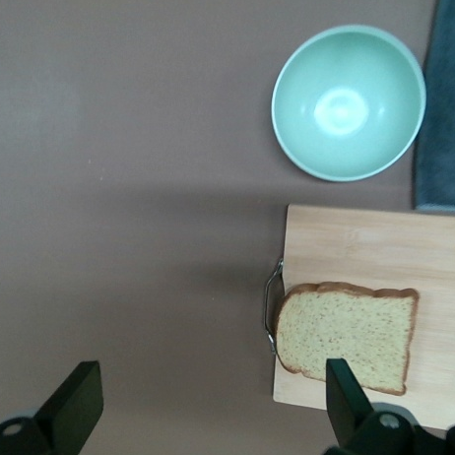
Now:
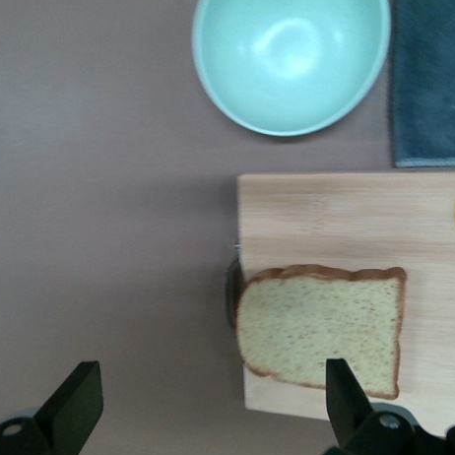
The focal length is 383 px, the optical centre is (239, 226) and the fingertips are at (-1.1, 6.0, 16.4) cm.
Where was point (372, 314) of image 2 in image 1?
[390, 325]
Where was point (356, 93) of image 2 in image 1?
[395, 155]
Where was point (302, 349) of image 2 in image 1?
[330, 351]
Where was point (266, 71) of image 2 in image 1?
[319, 126]
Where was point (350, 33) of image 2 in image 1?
[392, 111]
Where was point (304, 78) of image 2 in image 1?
[350, 137]
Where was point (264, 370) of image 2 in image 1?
[296, 368]
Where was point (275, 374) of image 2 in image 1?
[305, 372]
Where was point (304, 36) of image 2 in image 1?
[353, 106]
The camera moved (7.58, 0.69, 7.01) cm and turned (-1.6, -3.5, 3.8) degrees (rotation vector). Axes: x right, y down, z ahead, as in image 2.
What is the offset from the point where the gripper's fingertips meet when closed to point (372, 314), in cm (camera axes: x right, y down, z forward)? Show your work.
Same point in image 1: (390, 325)
Lens distortion: small
Corrected for the turn = (390, 325) rotated by (1.6, 3.5, -3.8) degrees = (423, 305)
Disparity in x = 423 - 372 = 51 px
Pixels from centre = 423 - 239 = 184 px
Depth = (focal length × move right - pixels from centre × move ahead) / disparity = (383 × 7.58 - 184 × 7.01) / 51 = (2903.14 - 1289.84) / 51 = 1613.3 / 51 = 31.6 cm
Right of the camera ≈ 11.1 cm
Down from the camera ≈ 7.4 cm
From the fingertips = (right, down, depth) - fingertips = (11.1, 7.4, 31.6) - (-1.1, 6.0, 16.4) = (12.2, 1.4, 15.2) cm
Would closing now pinch that exact spot? no
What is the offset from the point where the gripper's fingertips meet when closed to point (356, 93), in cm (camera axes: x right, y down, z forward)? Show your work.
Same point in image 1: (395, 155)
Lens distortion: small
Corrected for the turn = (395, 155) rotated by (1.6, 3.5, -3.8) degrees = (418, 130)
Disparity in x = 418 - 356 = 62 px
Pixels from centre = 418 - 239 = 179 px
Depth = (focal length × move right - pixels from centre × move ahead) / disparity = (383 × 7.58 - 179 × 7.01) / 62 = (2903.14 - 1254.79) / 62 = 1648.35 / 62 = 26.6 cm
Right of the camera = (x - centre x) × depth / focal length = (356 - 239) × 26.6 / 383 = 8.1 cm
Down from the camera = (y - centre y) × depth / focal length = (93 - 226) × 26.6 / 383 = -9.2 cm
From the fingertips = (right, down, depth) - fingertips = (8.1, -9.2, 26.6) - (-1.1, 6.0, 16.4) = (9.2, -15.2, 10.2) cm
Would closing now pinch that exact spot? no
